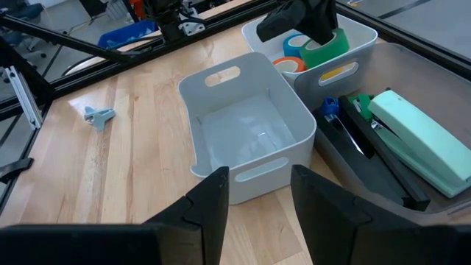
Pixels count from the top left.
Is the arm lined up on the white bin at <252, 121>, give or take 0.03 meters? Answer yes or no.
No

Would the gripper have to move left or right to meet the mint-green stapler? Tell me briefly.
Horizontally, the mint-green stapler is offset from the gripper to the right.

